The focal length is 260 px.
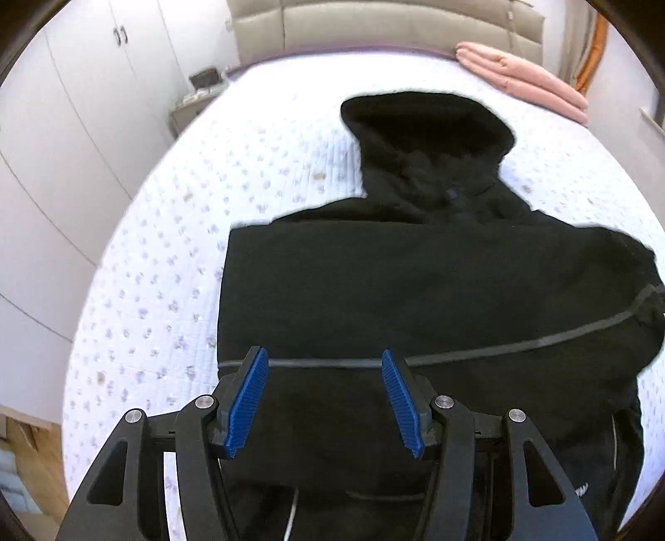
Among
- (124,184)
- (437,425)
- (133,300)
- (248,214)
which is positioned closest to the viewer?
(437,425)

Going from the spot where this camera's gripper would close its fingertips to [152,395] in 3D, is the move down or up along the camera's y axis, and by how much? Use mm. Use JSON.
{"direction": "down", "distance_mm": 69}

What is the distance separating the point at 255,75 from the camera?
0.760m

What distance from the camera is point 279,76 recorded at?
68.9 cm

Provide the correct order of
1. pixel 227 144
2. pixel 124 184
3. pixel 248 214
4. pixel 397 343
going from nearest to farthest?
pixel 397 343 < pixel 248 214 < pixel 227 144 < pixel 124 184

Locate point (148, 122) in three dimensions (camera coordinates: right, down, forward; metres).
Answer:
(-1.100, -0.970, 1.006)

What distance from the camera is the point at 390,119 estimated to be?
29.4 centimetres

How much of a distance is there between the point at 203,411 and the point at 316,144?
41.4 centimetres

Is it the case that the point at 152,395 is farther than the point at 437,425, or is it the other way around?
the point at 152,395

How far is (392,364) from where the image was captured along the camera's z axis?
10.1 cm

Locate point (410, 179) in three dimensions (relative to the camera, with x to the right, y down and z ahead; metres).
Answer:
(0.094, -0.124, 0.275)

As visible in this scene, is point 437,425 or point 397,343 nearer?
point 437,425

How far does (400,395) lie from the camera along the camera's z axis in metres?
0.086

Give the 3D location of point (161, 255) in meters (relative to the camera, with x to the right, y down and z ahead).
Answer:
(-0.214, -0.037, 0.270)

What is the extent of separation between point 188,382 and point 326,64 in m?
1.121

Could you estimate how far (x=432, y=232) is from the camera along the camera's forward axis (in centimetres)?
20.3

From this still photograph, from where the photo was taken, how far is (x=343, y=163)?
0.343 m

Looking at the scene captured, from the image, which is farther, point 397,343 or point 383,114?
point 383,114

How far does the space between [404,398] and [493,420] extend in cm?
3.5

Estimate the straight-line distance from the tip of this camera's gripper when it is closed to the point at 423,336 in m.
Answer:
0.077

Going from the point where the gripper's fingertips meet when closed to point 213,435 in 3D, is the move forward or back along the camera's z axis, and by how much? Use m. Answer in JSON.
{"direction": "back", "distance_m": 0.069}

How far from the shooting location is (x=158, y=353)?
0.662 feet

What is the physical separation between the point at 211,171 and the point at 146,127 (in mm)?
1318

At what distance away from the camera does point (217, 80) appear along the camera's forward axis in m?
1.155

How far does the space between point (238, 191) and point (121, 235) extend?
0.739ft

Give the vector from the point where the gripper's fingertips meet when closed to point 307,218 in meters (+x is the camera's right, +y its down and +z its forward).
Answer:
(-0.025, -0.105, 0.133)

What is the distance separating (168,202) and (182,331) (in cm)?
25.6
